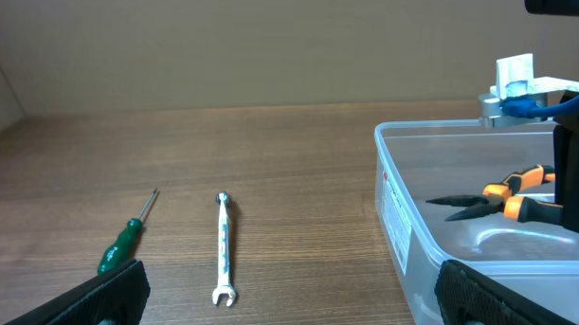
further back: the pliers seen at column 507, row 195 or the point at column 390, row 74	the point at column 390, row 74
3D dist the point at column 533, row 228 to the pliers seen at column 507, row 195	8.8 centimeters
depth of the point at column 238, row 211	36.2 centimeters
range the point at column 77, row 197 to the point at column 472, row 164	48.3 centimeters
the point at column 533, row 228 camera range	31.8 centimeters
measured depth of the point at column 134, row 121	58.0 centimeters
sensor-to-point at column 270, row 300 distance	26.5 centimeters
